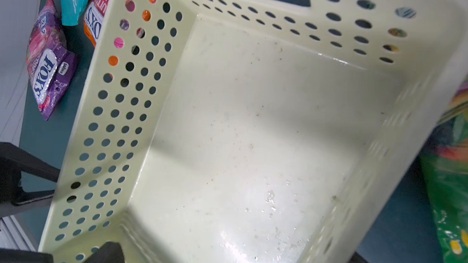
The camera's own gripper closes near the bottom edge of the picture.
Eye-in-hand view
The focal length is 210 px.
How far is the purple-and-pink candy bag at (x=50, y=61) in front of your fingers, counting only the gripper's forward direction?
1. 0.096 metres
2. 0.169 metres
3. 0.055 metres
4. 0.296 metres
4. 0.296 metres
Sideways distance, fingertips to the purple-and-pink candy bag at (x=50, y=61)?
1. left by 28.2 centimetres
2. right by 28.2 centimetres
1. left by 28.2 centimetres
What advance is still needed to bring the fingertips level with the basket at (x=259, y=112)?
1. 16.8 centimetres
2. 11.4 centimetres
2. 11.4 centimetres
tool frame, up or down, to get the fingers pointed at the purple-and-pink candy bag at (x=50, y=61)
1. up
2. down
1. up
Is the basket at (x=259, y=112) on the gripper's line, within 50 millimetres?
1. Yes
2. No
1. Yes
